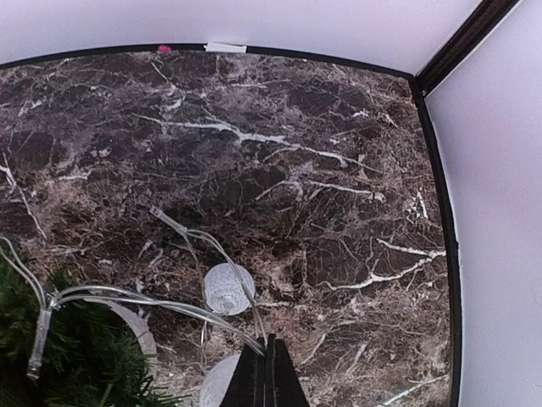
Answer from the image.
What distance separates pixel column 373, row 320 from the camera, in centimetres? 30.5
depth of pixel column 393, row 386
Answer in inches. 11.2
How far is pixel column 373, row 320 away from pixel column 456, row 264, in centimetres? 19.8
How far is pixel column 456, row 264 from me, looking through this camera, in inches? 15.0
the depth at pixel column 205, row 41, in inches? 15.8
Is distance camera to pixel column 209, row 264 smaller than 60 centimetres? yes
